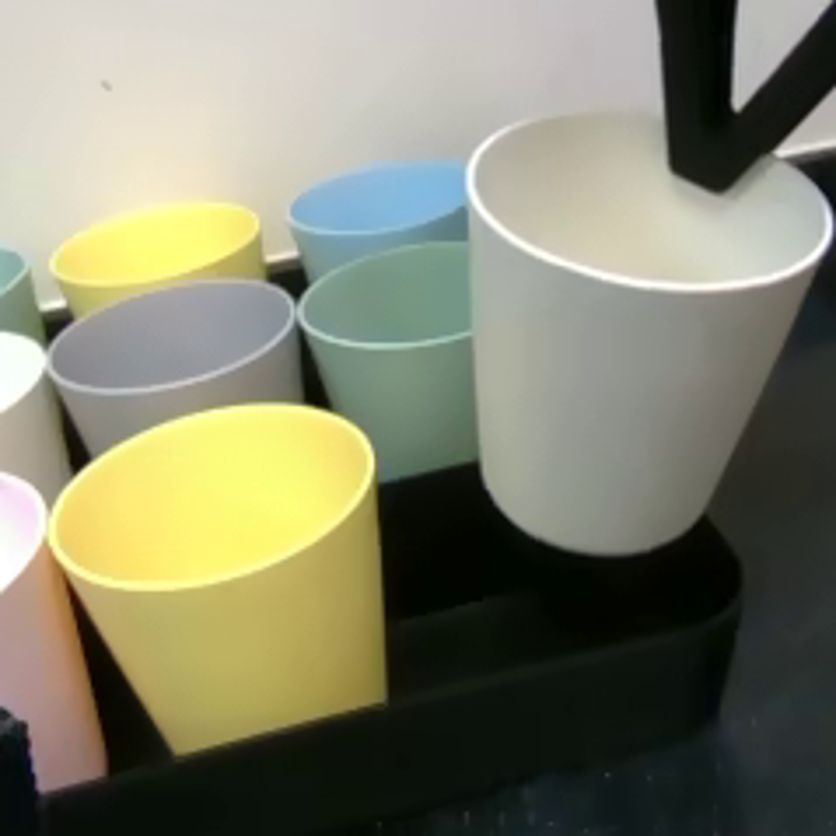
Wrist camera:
Suppose the photo fades out column by column, beginning on the left. Is the black plastic tray at (x=589, y=687) gone before the middle of the picture?
a. no
b. yes
a. no
Would pushing the cream-white tapered plastic cup at (x=582, y=327) toward the yellow cup at (x=124, y=250) send it rightward in this image?
a. no
b. yes
a. no
If I want to set a napkin beside the yellow cup at (x=124, y=250) on the side away from the cream-white tapered plastic cup at (x=582, y=327), which side of the yellow cup at (x=124, y=250) is that in the image, right or left?
a. right
b. left
b. left
First claim: the cream-white tapered plastic cup at (x=582, y=327) is nearer the camera than the yellow cup at (x=124, y=250). Second claim: the yellow cup at (x=124, y=250) is nearer the camera than the cream-white tapered plastic cup at (x=582, y=327). Which is true, the second claim or the first claim?
a. the second claim
b. the first claim
b. the first claim
If you ran np.fliplr on the photo, which side would the black plastic tray at (x=589, y=687) appear on, right or left?
a. left
b. right
a. left
Starting at the camera, which would the arm touch after the longer straight move, the cream-white tapered plastic cup at (x=582, y=327) or the yellow cup at (x=124, y=250)?
a. the yellow cup
b. the cream-white tapered plastic cup
a. the yellow cup
